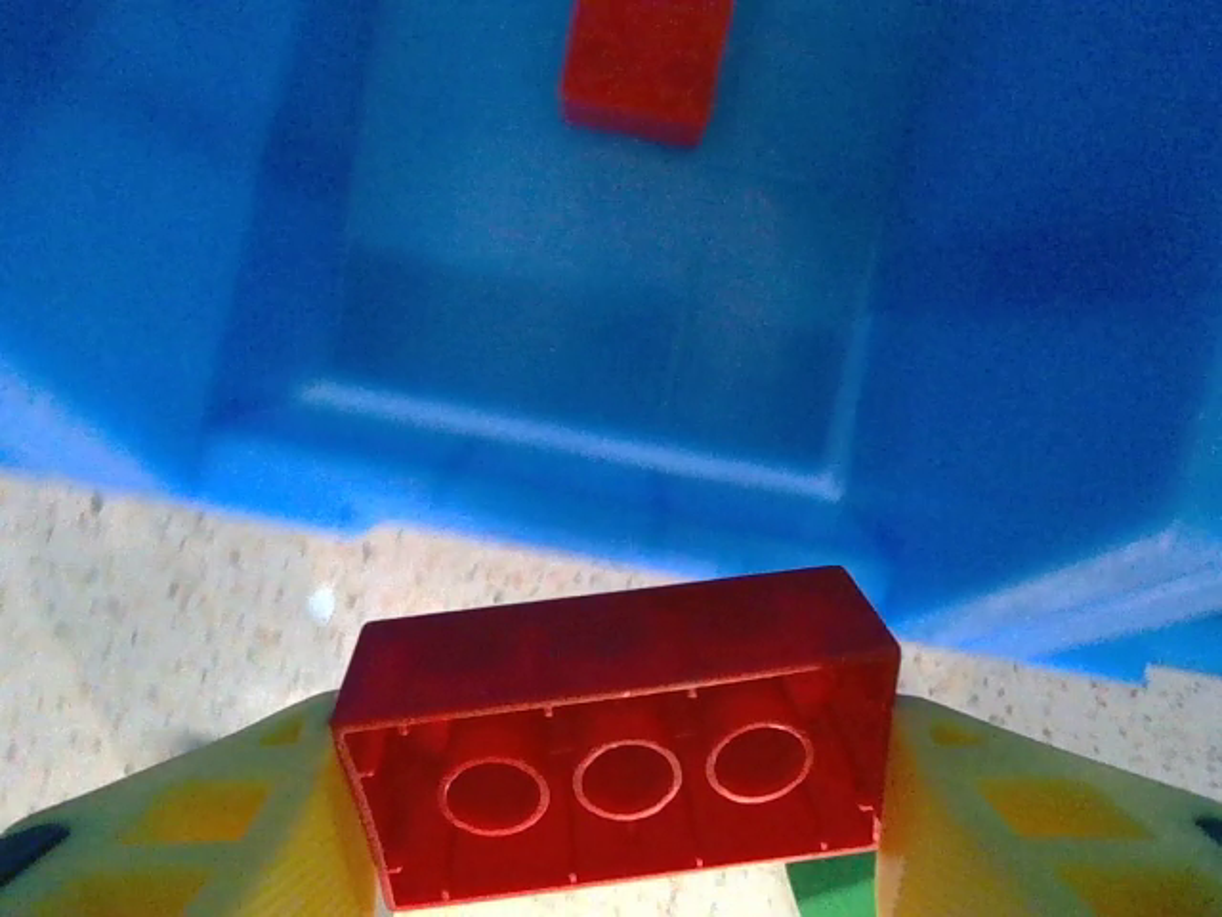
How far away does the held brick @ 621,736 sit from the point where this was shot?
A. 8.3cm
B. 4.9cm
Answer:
A
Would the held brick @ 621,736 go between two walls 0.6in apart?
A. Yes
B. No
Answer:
B
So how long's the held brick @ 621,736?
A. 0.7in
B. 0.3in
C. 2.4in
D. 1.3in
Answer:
C
